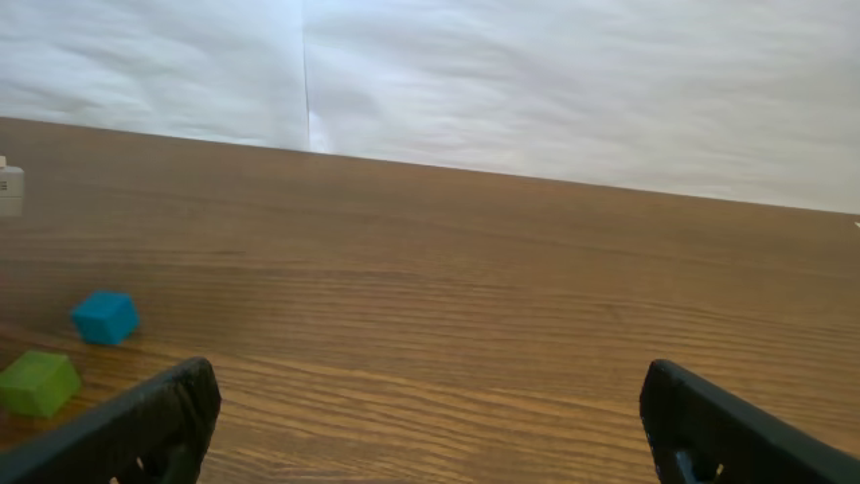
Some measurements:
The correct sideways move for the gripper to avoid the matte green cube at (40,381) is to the right.
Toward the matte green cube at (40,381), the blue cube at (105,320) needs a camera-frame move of 0.0 cm to the left, 2.7 cm down and 5.0 cm back.
